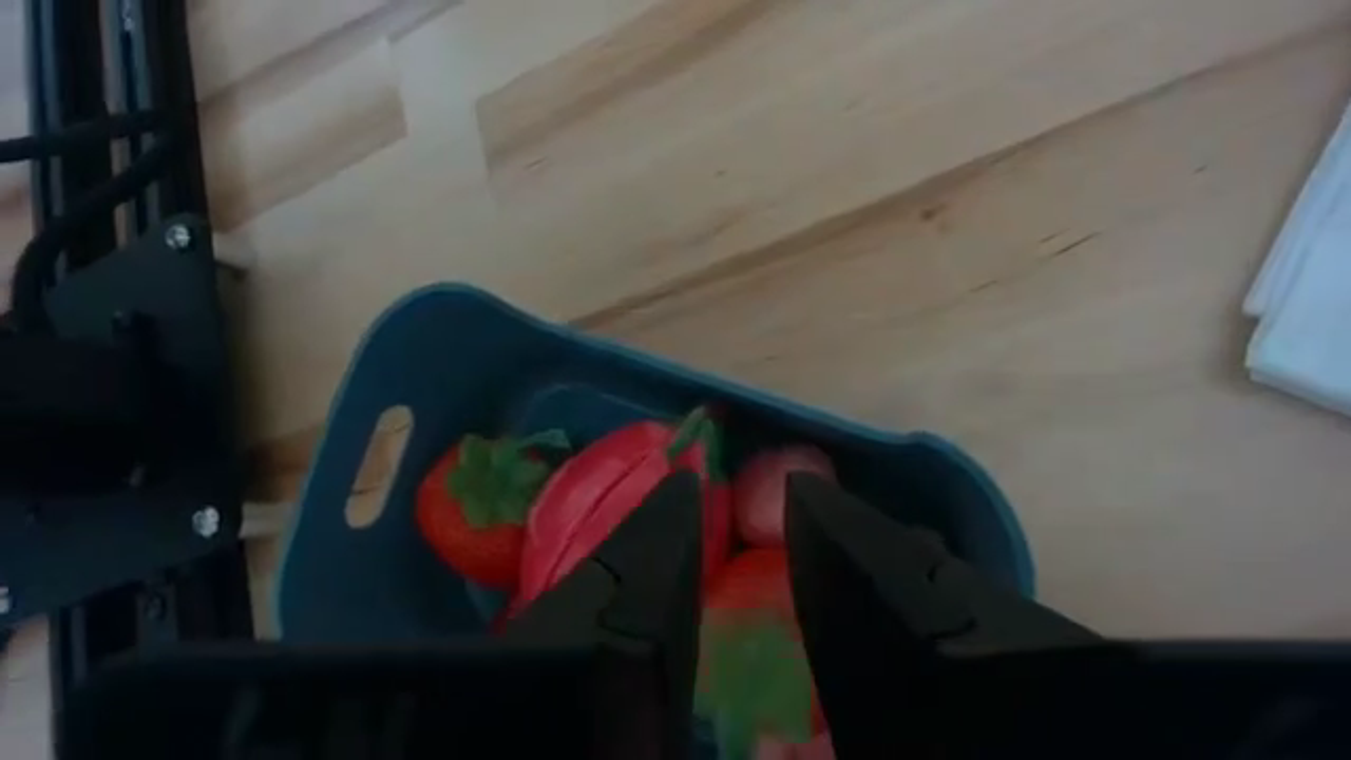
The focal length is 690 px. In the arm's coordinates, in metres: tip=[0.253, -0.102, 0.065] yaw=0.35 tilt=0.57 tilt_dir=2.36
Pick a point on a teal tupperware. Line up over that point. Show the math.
Teal tupperware: at (425, 351)
Spot straight below the gripper: (796, 502)
Gap right in the picture ≈ -0.091 m
Gap up in the picture ≈ 0.040 m
Picture right, in the arm's axes = (cos(yaw), sin(yaw)) = (cos(0.35), sin(0.35)) = (0.939, 0.343)
Picture up, in the arm's axes = (-sin(yaw), cos(yaw)) = (-0.343, 0.939)
Move = gap right × picture right + gap up × picture up = -0.091 × (0.939, 0.343) + 0.040 × (-0.343, 0.939) = (-0.099, 0.006) m
Target = tip + move = (0.253, -0.102) + (-0.099, 0.006) = (0.154, -0.096) m
Distance to move = √((-0.099)² + 0.006²) = 0.099 m
Lined up to begin with (within 0.02 m)? 0.099 ≥ 0.02, so no
